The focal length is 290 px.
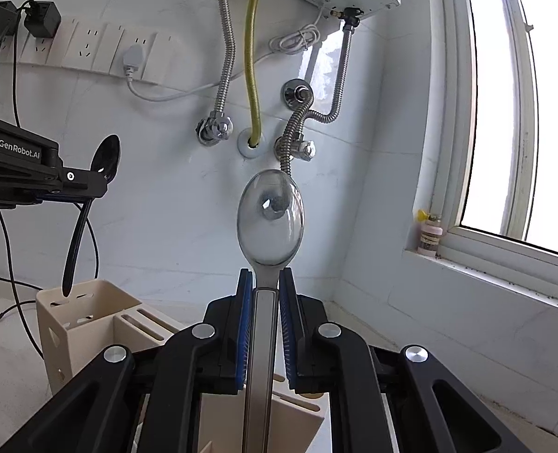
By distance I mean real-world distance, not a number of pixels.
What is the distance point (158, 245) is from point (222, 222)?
0.386 ft

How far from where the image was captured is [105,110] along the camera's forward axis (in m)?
0.347

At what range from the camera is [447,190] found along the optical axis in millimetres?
502

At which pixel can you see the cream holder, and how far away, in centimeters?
(302, 438), 13.1 centimeters

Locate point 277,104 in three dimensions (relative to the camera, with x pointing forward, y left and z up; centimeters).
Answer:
(47.6, 0.0, 21.7)

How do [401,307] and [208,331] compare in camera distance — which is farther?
[401,307]

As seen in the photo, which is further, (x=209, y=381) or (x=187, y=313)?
(x=187, y=313)

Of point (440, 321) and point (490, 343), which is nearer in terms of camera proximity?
point (490, 343)

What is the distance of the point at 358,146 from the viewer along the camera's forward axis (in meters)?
0.585

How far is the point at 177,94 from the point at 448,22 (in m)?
0.636

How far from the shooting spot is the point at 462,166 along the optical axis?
476 mm

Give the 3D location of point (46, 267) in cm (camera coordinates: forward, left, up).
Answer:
(35.1, 38.1, -7.6)

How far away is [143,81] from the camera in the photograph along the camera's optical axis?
35.8 centimetres

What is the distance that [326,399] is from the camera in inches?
5.63

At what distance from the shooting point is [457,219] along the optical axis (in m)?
0.488

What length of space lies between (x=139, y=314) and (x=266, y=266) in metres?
0.123

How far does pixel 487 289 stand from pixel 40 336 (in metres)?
0.549

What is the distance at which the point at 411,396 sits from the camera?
5.6 centimetres
